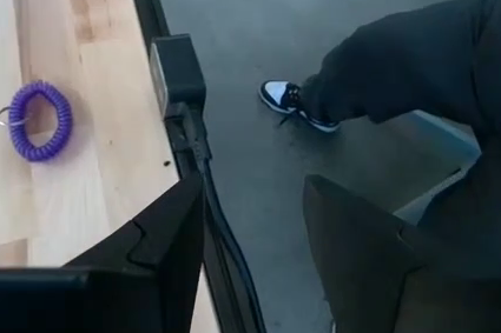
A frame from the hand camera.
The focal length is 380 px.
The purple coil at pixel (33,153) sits 0.253 m from the camera.
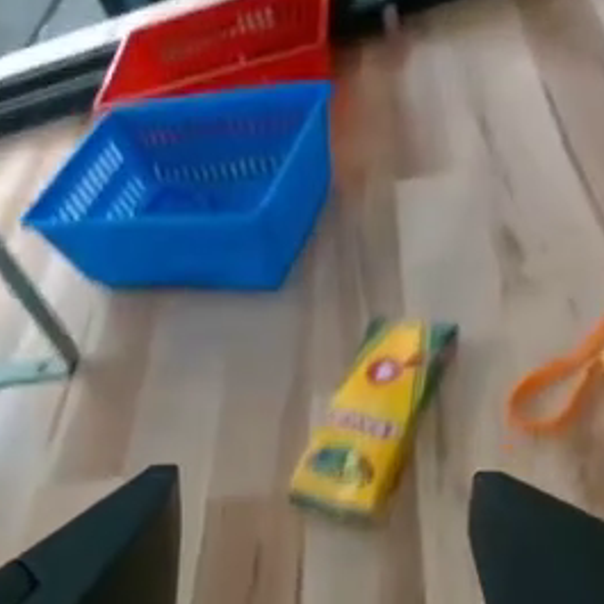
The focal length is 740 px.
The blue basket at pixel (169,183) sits 0.475 m from the camera.
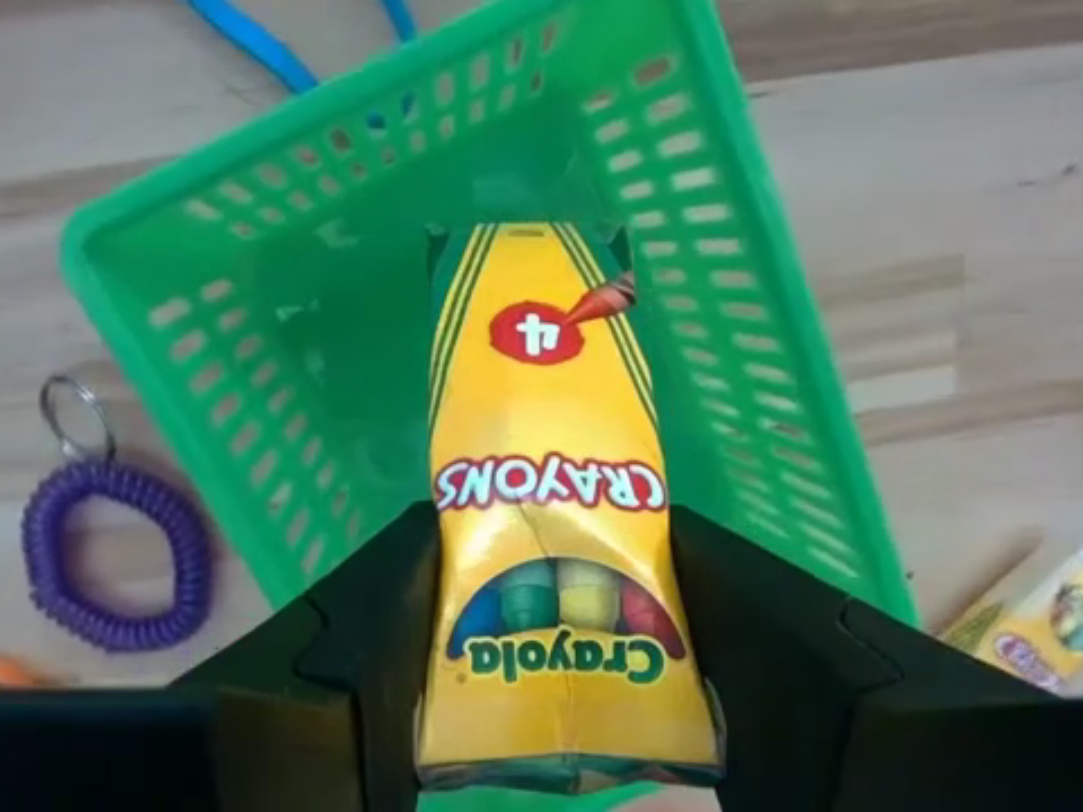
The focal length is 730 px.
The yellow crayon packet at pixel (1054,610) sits 0.204 m from the camera.
